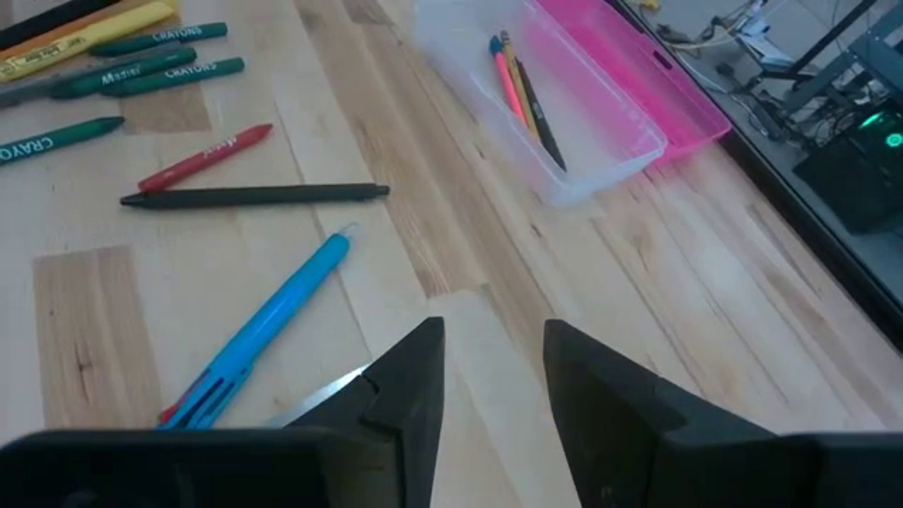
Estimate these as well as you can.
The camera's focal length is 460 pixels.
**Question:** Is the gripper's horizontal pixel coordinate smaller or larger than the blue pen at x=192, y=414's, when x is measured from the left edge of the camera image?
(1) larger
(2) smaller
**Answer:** 1

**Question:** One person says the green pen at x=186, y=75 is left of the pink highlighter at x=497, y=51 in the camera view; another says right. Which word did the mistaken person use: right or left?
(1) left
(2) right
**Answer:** 2

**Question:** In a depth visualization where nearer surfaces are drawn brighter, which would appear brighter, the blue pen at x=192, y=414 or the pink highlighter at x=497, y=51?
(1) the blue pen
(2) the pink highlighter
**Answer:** 1

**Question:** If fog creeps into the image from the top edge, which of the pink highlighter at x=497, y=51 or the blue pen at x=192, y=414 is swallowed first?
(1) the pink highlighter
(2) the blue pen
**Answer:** 1

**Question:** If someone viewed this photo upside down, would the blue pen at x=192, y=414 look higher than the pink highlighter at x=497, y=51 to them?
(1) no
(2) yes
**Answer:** 2

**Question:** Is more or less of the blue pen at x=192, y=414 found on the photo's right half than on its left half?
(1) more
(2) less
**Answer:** 2

